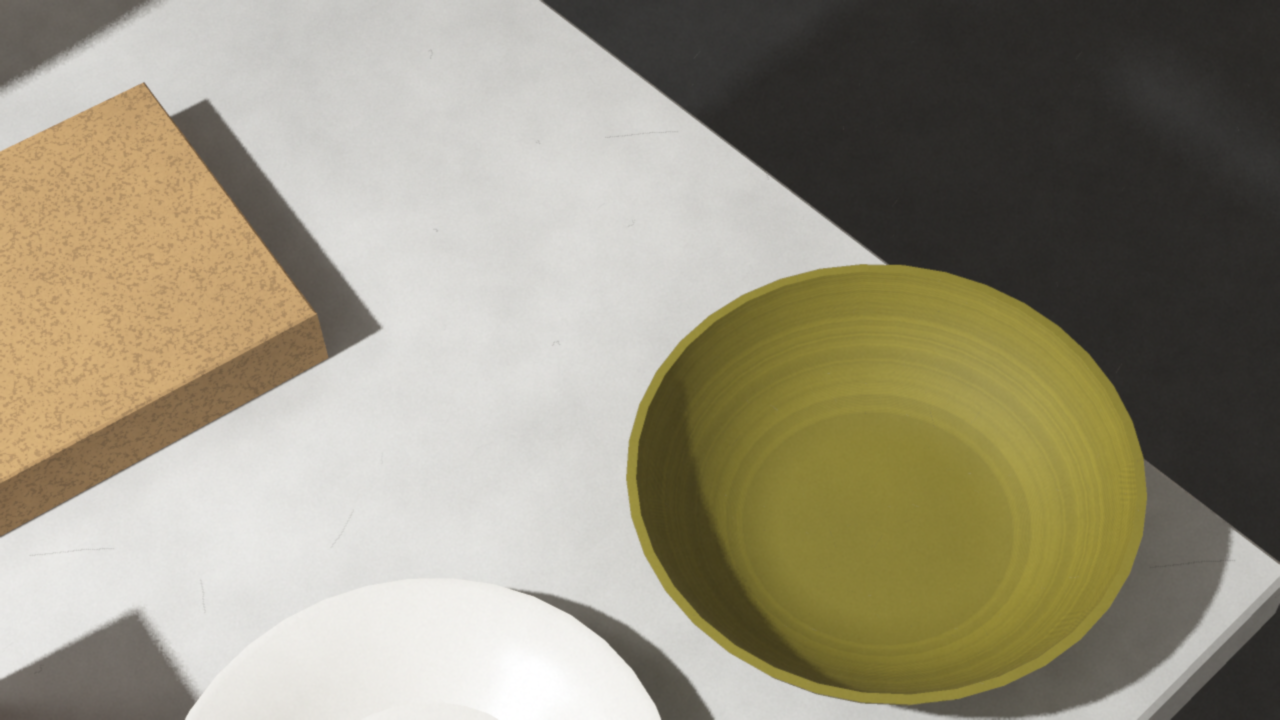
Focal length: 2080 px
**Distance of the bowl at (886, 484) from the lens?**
Approximately 65.5 centimeters.

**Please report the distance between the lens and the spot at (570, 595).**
It's about 63.9 centimeters away.

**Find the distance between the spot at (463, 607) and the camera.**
Somewhere near 61.7 centimeters.

